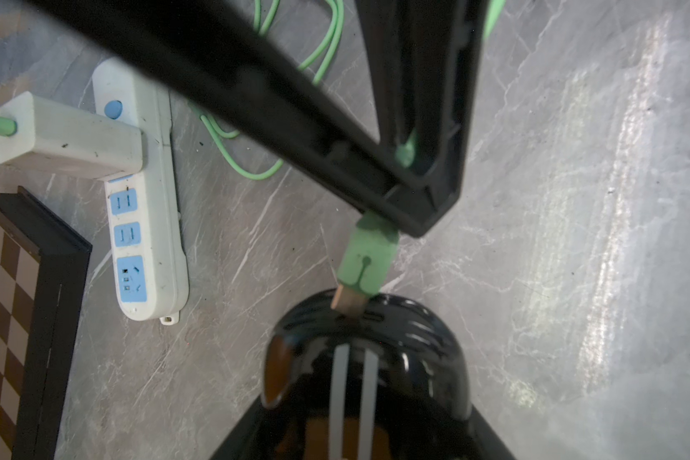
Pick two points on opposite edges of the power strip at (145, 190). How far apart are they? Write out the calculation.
True span ≈ 5.5 cm
Edges: (105, 195), (176, 187)
Apparent span = √((176 − 105)² + (195 − 187)²) = 71 px
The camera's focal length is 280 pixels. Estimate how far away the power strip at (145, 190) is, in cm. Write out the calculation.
Distance from the camera = focal length × true span / apparent span = 280 × 5.5 / 71 = 21.7 cm
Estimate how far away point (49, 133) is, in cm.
16.0
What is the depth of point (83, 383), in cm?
30.9
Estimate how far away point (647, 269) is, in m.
0.127
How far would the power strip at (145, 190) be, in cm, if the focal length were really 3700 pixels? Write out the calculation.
Distance from the camera = focal length × true span / apparent span = 3700 × 5.5 / 71 = 286.6 cm
